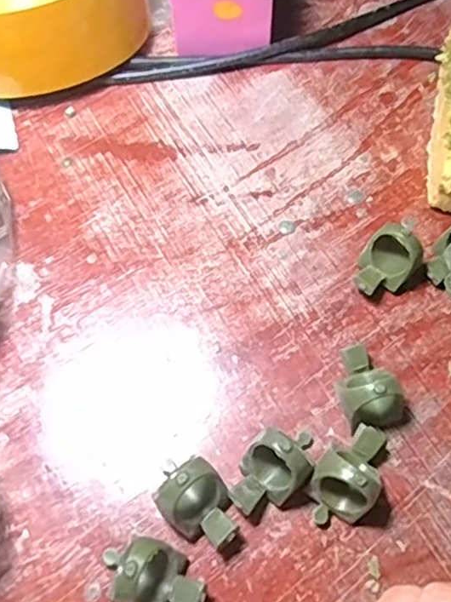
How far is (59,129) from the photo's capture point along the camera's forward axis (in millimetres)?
289

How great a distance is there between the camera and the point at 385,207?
269 mm

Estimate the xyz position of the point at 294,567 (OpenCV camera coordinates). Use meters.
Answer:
(0.023, 0.087, 0.212)

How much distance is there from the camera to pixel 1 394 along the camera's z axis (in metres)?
0.238

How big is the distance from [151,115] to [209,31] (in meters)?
0.048

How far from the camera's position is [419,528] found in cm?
21.6

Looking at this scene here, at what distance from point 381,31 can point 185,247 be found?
16.0cm

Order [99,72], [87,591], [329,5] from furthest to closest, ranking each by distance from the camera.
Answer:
[329,5], [99,72], [87,591]

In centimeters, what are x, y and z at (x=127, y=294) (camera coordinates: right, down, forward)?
(-3.9, -0.3, 25.4)

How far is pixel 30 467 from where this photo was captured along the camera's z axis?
8.94 inches

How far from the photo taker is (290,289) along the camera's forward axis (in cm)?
25.4

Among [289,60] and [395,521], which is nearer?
[395,521]

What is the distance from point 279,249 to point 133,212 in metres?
0.065

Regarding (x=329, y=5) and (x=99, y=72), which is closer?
(x=99, y=72)

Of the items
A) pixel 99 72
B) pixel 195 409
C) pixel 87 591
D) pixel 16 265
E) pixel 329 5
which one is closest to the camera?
pixel 87 591

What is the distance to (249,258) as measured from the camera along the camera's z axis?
0.854 feet

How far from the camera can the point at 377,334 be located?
245mm

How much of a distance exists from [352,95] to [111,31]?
0.116m

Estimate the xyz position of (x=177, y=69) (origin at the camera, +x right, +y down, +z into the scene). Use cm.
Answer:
(-2.3, -11.1, 29.5)

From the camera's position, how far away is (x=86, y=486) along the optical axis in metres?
0.224

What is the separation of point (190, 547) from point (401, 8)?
27.3 cm

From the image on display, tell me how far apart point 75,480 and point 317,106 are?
0.194 metres
